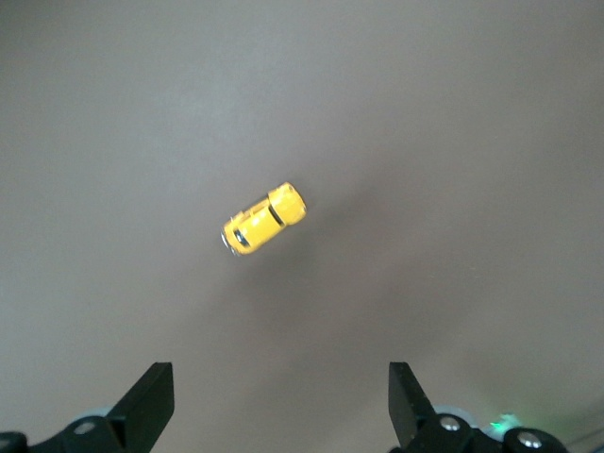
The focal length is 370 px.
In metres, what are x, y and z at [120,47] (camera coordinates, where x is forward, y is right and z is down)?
(0.408, -0.208, -0.206)

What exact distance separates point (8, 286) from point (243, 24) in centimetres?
42.4

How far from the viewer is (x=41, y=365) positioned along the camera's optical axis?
0.471 metres

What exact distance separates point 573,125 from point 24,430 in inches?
33.46

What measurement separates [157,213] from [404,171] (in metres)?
0.320

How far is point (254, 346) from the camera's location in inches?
19.88

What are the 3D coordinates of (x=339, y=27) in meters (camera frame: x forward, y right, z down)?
(0.434, 0.041, -0.242)

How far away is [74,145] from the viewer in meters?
0.422

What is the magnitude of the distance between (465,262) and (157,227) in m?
0.422

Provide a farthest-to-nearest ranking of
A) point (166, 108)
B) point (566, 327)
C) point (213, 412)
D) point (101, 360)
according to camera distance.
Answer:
1. point (566, 327)
2. point (213, 412)
3. point (101, 360)
4. point (166, 108)

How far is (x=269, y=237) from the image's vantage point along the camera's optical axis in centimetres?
45.5

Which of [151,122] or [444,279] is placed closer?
[151,122]

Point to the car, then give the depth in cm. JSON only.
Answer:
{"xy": [265, 218], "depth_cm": 44.2}

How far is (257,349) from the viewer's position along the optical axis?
0.506m

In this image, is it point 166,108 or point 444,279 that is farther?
point 444,279

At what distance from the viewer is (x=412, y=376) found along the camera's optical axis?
0.133 metres

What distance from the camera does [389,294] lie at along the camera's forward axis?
516 mm

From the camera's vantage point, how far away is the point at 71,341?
0.469m
